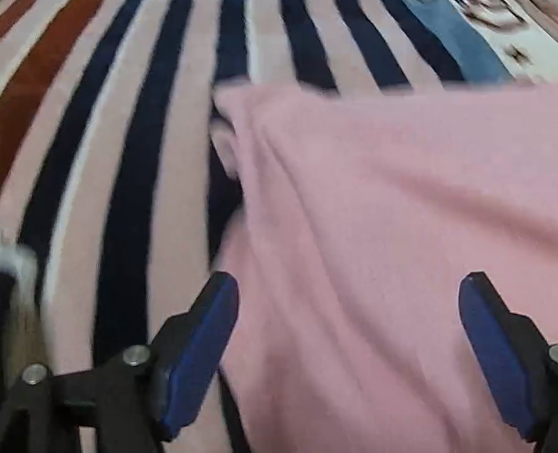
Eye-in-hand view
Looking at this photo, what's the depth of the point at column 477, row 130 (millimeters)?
242 millimeters
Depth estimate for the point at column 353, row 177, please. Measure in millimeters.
214 millimeters
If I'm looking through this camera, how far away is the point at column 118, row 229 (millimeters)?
225 millimeters
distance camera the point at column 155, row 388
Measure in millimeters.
73 millimeters
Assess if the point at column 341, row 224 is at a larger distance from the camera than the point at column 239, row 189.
no
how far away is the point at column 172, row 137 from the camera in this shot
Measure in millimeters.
270 millimeters
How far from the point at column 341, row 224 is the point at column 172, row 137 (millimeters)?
148 millimeters
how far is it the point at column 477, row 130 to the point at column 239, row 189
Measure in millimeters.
172 millimeters
